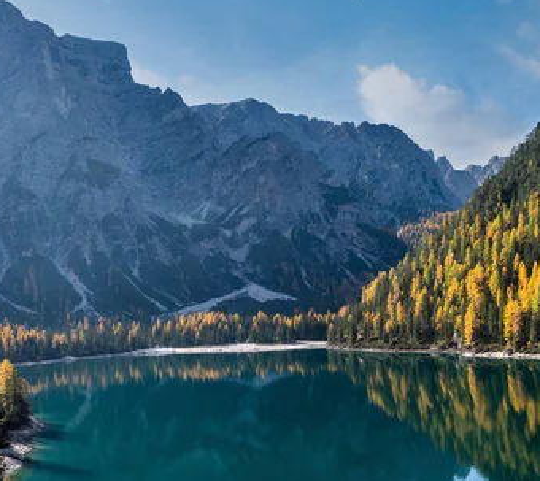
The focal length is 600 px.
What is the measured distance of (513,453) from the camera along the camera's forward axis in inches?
2815

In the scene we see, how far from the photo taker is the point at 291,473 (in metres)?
76.0

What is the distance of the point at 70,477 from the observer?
73819 mm

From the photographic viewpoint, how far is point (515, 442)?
75.5 m

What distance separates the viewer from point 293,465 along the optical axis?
80081 mm

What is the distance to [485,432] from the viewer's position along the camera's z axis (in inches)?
3225

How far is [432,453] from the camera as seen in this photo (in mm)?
77362
